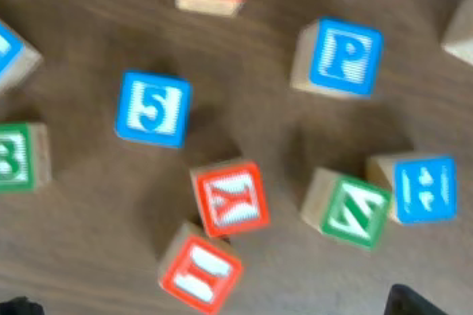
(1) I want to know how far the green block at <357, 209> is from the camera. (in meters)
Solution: 0.212
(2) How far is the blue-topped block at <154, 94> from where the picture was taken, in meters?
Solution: 0.199
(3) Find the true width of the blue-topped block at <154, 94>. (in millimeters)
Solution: 31
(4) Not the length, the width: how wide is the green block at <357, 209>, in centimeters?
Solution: 3.0
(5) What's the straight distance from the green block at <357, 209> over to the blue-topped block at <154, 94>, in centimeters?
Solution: 11.2
